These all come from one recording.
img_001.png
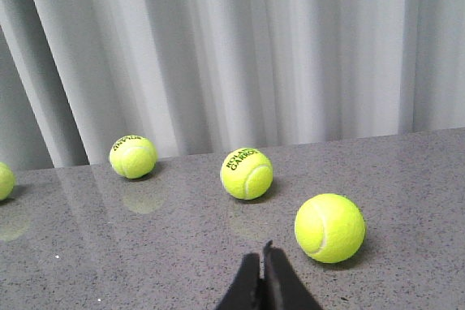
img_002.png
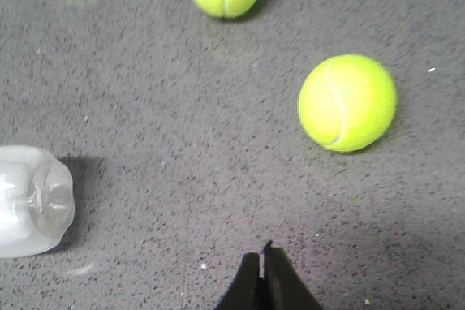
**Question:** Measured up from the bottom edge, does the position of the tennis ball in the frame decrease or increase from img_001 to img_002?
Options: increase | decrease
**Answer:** increase

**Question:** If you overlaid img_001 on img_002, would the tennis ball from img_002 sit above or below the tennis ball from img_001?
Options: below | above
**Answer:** above

